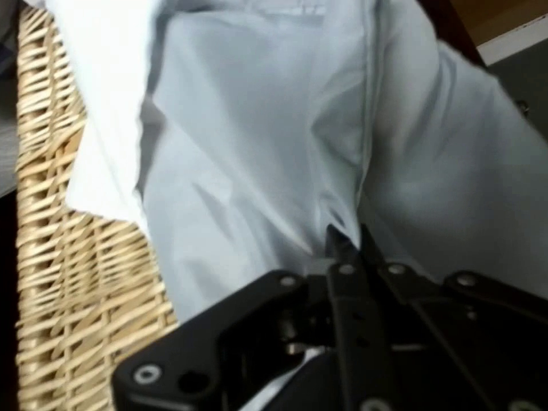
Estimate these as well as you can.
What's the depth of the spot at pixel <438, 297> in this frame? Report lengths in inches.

4.2 in

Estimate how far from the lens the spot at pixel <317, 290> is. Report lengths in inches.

4.9 in

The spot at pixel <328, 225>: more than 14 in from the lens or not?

no

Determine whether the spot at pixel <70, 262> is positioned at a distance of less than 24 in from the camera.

yes

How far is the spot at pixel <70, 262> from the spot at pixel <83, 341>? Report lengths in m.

0.061 m

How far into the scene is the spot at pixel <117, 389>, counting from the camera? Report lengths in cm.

8.0 cm

